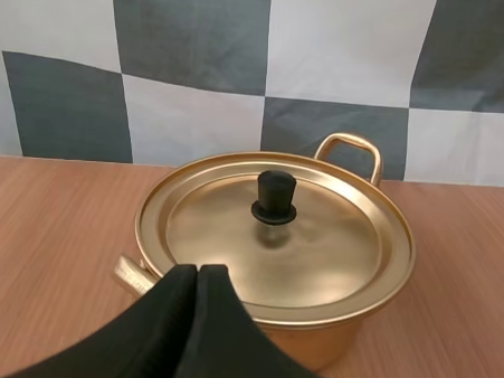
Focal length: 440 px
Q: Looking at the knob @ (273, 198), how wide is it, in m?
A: 0.021 m
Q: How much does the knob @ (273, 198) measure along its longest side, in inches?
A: 1.3 in
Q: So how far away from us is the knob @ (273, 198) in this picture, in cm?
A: 25.6 cm
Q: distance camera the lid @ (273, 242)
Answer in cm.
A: 24.8 cm
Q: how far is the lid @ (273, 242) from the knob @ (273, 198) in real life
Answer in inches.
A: 1.0 in
